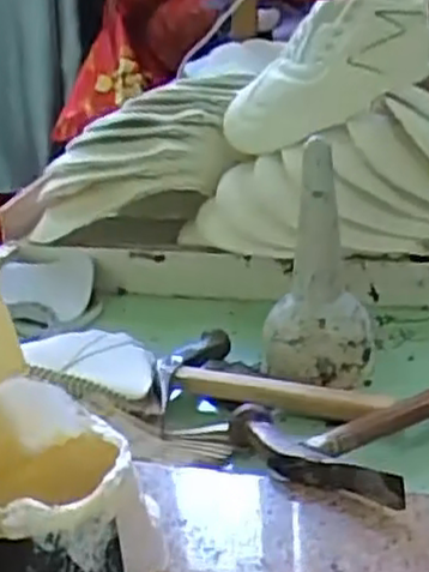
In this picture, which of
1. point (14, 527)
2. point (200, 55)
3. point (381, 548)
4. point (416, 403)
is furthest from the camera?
point (200, 55)

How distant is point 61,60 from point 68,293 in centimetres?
156.3

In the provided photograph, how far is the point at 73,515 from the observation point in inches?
16.06

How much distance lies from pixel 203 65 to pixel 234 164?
719 millimetres

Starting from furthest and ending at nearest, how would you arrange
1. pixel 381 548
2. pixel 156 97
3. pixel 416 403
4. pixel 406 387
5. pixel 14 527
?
1. pixel 156 97
2. pixel 406 387
3. pixel 416 403
4. pixel 381 548
5. pixel 14 527

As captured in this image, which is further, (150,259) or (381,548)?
(150,259)

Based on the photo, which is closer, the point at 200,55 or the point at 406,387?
the point at 406,387

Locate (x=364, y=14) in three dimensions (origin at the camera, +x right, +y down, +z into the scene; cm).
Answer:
(12.9, -23.1, 75.8)

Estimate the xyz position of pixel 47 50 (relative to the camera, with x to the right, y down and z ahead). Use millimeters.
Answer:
(-414, -578, 2166)

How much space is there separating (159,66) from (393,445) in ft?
5.329

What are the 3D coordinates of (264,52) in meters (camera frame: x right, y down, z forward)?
(0.082, -0.386, 1.461)

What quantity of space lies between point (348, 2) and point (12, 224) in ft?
1.267

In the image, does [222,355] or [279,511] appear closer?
[279,511]

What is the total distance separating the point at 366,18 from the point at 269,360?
310 millimetres

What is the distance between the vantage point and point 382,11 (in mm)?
763

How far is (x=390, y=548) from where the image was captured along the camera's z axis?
0.468 m

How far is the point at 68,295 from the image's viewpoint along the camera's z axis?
2.629 feet

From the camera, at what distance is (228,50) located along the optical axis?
1.472 meters

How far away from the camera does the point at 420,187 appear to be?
735mm

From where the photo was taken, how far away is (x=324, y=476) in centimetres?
51.8

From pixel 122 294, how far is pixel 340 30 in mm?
315

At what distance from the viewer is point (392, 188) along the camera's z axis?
72.8cm

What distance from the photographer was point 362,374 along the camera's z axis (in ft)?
2.177
